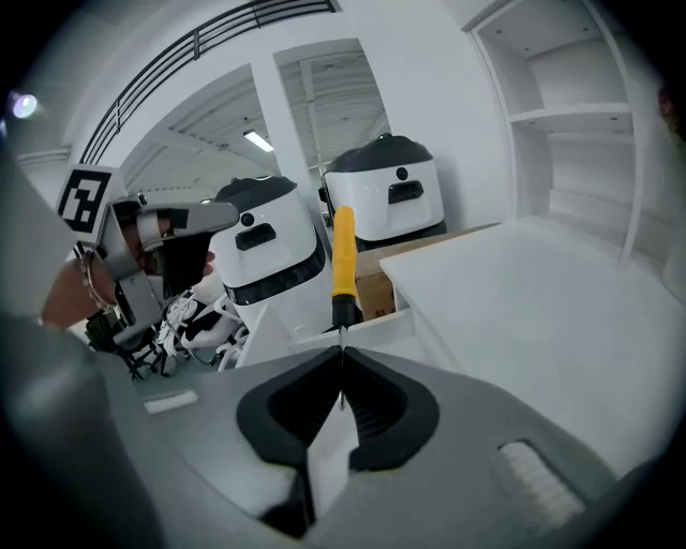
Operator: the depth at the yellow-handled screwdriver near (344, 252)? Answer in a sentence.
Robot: The yellow-handled screwdriver near (344, 252) sits 12.7 centimeters from the camera.
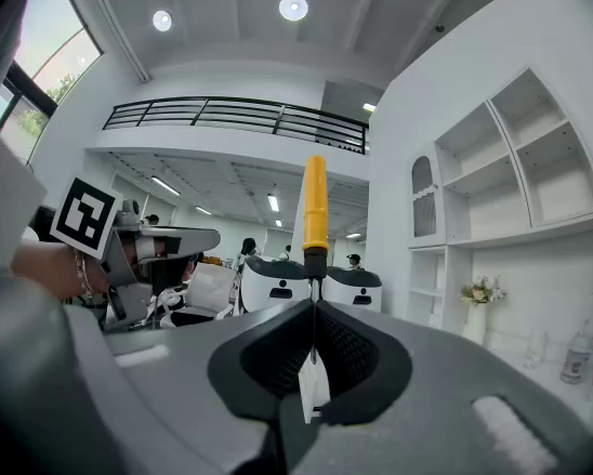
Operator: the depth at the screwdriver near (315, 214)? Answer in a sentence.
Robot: The screwdriver near (315, 214) sits 12.3 centimeters from the camera.
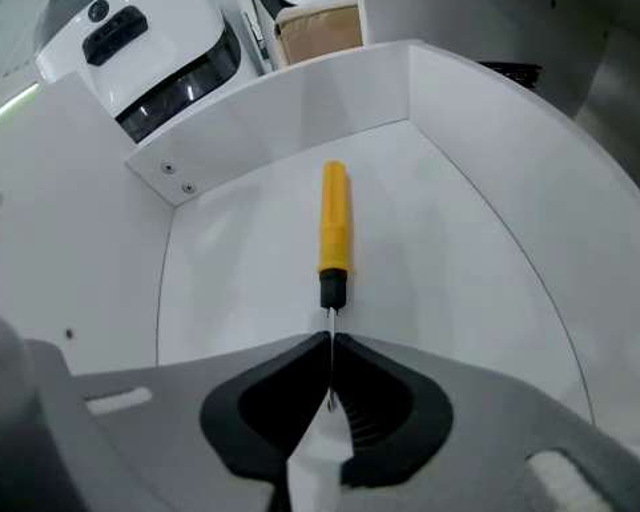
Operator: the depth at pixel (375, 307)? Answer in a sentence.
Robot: Pixel (375, 307) sits 11.5 centimeters from the camera.
